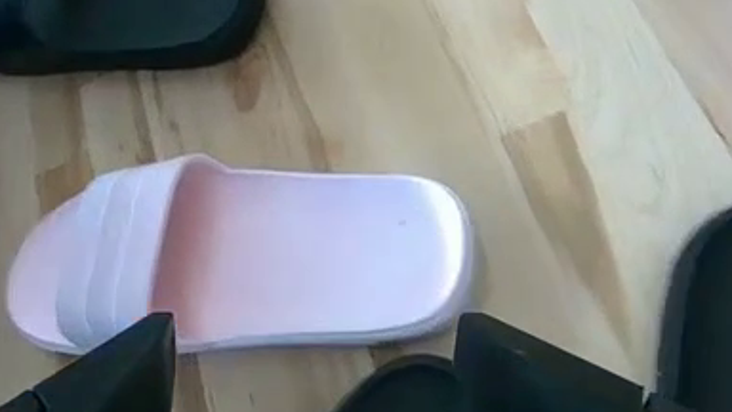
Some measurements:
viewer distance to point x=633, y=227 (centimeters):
28.2
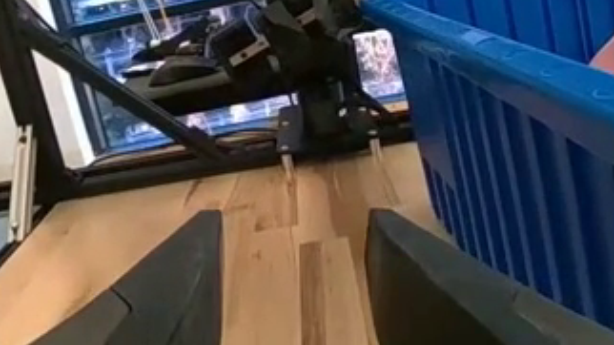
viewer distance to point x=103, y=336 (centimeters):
6.3
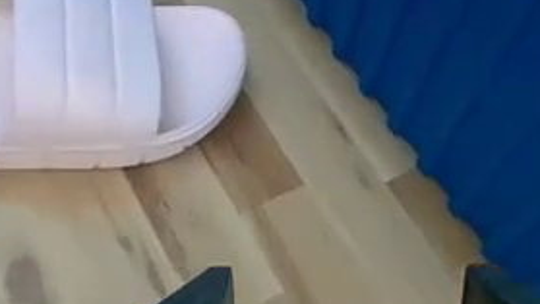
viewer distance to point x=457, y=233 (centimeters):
36.2
